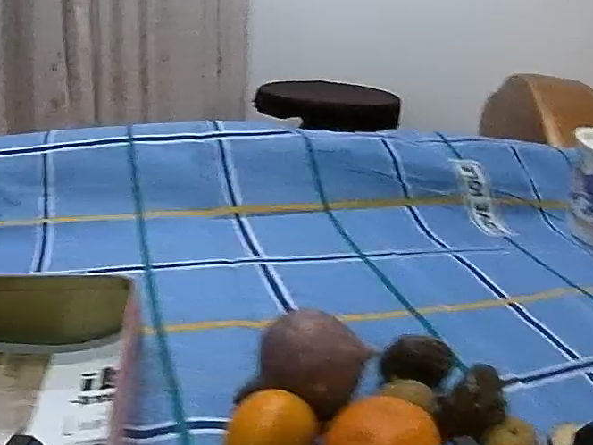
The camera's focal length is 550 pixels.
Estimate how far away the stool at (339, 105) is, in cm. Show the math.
Actual size ≈ 58.9 cm
Edge pixels: (253, 101), (399, 109)
Size in pixels = √((399 - 253)² + (109 - 101)²) = 146 px
Distance from the camera = focal length × actual size / size in pixels = 550 × 58.9 / 146 = 221.9 cm
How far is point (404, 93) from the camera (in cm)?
246.6
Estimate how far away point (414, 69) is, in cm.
239.2
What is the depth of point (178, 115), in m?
2.158
